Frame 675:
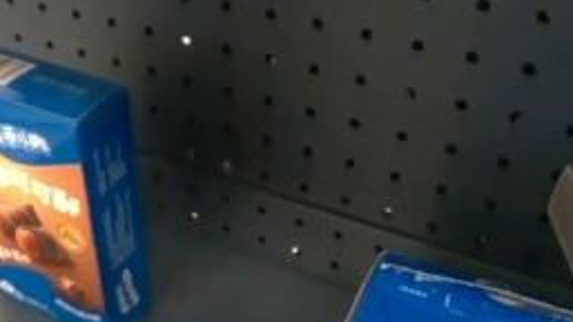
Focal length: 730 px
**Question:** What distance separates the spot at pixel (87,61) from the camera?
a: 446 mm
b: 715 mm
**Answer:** a: 446 mm

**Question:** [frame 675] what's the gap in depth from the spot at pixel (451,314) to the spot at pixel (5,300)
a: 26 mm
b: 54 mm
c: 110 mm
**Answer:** c: 110 mm

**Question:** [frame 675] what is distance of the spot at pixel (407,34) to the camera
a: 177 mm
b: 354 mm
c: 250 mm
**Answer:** b: 354 mm

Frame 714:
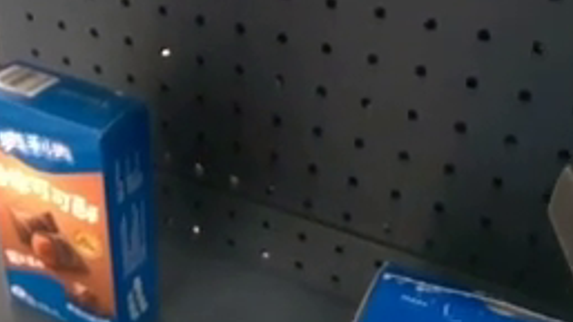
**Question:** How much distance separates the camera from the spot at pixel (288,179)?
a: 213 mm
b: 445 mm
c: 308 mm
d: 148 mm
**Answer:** b: 445 mm

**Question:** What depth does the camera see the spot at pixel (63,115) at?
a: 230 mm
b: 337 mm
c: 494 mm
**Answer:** b: 337 mm

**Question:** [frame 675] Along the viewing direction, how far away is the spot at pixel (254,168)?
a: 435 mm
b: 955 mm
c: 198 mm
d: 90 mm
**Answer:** a: 435 mm

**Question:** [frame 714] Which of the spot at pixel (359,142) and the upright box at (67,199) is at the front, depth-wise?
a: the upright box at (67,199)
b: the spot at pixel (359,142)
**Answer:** a: the upright box at (67,199)

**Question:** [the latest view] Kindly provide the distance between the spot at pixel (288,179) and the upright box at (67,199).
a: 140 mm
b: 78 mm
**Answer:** a: 140 mm

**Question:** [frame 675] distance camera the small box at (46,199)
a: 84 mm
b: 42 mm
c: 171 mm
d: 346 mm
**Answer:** d: 346 mm

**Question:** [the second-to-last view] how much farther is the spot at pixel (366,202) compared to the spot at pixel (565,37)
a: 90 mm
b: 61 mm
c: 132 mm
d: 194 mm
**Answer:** a: 90 mm

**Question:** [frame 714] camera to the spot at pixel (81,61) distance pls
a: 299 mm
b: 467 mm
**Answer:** b: 467 mm

